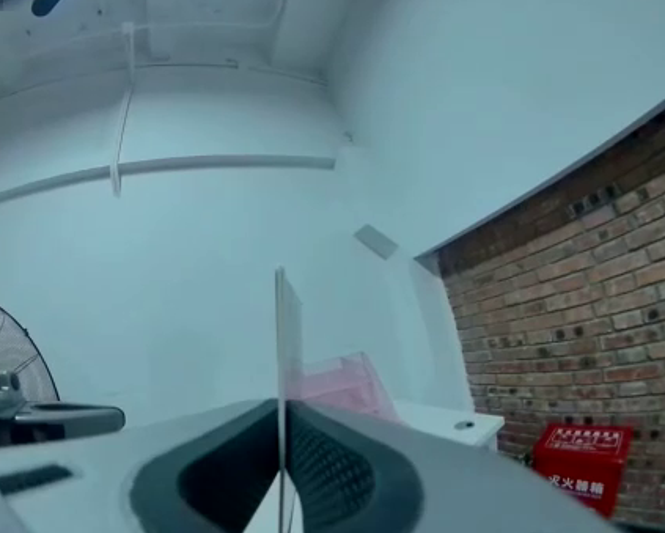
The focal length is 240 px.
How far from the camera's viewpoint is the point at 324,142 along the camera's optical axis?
1.391 meters

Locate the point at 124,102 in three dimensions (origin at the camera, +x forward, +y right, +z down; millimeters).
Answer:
(954, -1204, -1047)

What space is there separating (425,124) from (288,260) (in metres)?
0.894

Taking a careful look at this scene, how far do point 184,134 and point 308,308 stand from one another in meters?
1.149

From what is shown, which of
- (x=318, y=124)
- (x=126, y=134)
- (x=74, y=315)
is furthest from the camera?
(x=318, y=124)

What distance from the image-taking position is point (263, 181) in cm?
120.2

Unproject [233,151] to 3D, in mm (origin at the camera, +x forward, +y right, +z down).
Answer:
(1123, -505, -620)

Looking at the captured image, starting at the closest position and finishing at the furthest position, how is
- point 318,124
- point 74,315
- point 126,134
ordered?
1. point 74,315
2. point 126,134
3. point 318,124

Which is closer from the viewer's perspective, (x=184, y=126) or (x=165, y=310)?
(x=165, y=310)

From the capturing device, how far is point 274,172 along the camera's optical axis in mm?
1252

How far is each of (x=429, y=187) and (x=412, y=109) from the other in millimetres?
399

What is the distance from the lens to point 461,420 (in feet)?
2.150

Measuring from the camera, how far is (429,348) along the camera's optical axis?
42.22 inches

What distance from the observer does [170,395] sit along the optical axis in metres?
0.706

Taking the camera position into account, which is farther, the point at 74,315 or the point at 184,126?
the point at 184,126

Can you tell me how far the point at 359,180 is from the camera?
4.123ft

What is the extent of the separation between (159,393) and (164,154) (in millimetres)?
1137

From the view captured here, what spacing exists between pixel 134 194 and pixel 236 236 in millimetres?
582

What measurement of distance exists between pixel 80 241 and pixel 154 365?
70.0 cm

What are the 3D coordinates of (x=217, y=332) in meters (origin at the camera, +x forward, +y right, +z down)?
(0.867, -0.467, 0.270)

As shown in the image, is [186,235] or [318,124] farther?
[318,124]

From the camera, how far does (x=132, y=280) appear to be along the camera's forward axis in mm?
786

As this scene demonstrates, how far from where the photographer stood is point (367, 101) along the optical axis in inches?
50.58
